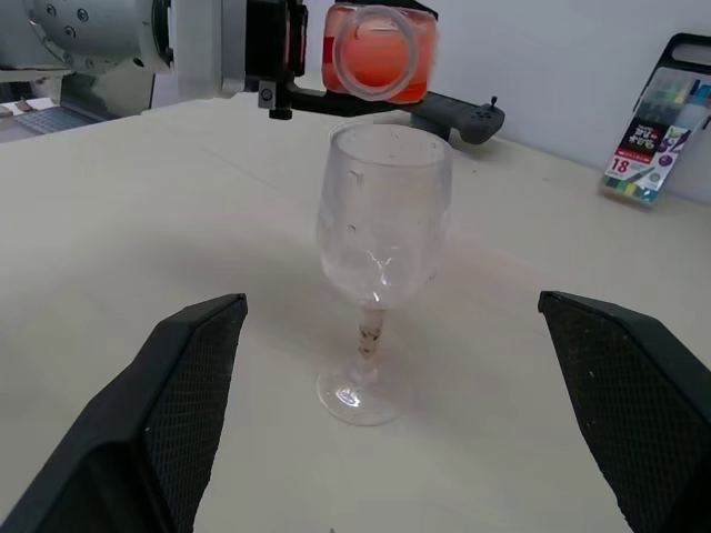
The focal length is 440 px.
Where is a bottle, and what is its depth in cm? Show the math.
Position in the image: (379, 47)
Edges: (324, 48), (433, 59)
Apparent span = sqrt((433 - 324)^2 + (59 - 48)^2) = 110 px
Actual span ≈ 5.6 cm
Depth = focal length * actual span / apparent span = 440 * 5.6 / 110 = 22.4 cm
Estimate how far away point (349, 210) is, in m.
0.210
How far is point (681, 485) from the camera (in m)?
0.061
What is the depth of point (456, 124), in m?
0.621
